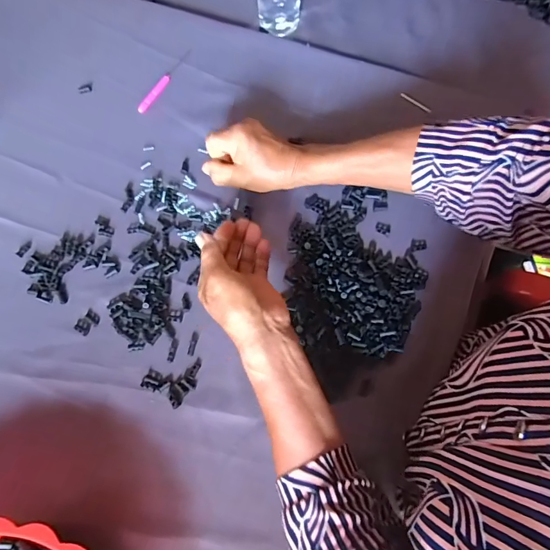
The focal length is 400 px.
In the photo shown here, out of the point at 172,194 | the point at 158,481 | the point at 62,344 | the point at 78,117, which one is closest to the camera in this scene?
the point at 158,481

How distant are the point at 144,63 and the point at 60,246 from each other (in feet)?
0.956

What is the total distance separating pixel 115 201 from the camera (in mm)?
496

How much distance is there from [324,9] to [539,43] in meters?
0.307

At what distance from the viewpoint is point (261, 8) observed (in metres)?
0.610

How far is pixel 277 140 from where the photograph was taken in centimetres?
43.2

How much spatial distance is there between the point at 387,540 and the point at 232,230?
29.4cm

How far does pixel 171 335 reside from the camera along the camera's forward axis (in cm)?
43.0

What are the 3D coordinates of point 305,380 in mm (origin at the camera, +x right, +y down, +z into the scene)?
(25, 87, 322)

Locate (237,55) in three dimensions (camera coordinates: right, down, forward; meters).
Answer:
(-0.051, -0.300, 0.570)

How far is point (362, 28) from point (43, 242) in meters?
0.531

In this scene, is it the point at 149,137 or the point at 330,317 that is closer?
the point at 330,317

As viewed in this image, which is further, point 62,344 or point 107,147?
point 107,147

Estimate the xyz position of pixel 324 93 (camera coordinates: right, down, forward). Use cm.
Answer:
(6.6, -23.9, 54.7)

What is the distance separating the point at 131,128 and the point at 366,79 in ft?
1.052

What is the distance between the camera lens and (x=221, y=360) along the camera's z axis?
0.421m

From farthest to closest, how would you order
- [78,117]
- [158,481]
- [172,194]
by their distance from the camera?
1. [78,117]
2. [172,194]
3. [158,481]

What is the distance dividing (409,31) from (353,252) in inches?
14.51

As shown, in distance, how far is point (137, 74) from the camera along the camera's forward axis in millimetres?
574

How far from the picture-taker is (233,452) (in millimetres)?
392

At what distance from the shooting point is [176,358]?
0.422 metres

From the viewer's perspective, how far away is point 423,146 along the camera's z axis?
0.389 meters

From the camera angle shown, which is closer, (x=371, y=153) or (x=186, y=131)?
(x=371, y=153)
